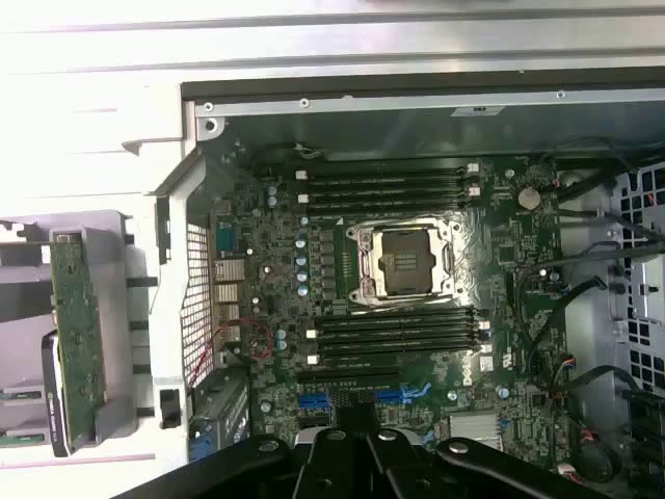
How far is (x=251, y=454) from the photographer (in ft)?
0.314

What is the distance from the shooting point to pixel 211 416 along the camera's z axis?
25.2 centimetres

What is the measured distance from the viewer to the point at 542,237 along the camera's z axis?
36.4 cm

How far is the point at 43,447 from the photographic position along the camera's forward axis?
0.369 m

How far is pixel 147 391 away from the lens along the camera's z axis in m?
0.373

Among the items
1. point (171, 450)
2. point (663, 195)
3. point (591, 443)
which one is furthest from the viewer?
point (591, 443)

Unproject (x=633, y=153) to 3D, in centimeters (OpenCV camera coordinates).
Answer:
(26.3, -8.8, 35.2)

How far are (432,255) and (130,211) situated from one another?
0.278m

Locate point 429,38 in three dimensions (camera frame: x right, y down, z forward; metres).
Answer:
(0.093, -0.204, 0.385)

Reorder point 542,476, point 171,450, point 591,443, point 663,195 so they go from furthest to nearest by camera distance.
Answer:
1. point 591,443
2. point 663,195
3. point 171,450
4. point 542,476

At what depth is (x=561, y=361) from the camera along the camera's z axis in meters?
0.360

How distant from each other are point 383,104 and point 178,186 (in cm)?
12.0

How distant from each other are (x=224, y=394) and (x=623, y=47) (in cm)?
47.4

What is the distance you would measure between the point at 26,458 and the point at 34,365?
0.088 meters

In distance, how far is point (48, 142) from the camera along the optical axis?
1.234 feet

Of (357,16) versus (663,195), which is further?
(357,16)

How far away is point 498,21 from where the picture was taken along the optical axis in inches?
15.23

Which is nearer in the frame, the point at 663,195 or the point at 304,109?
the point at 304,109

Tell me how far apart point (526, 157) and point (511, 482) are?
34.0 cm

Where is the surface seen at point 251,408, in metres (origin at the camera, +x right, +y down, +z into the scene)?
(-0.070, 0.135, 0.357)

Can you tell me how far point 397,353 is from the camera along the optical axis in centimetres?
35.9

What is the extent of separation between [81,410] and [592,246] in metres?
0.422

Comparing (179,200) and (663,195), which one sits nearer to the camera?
(179,200)
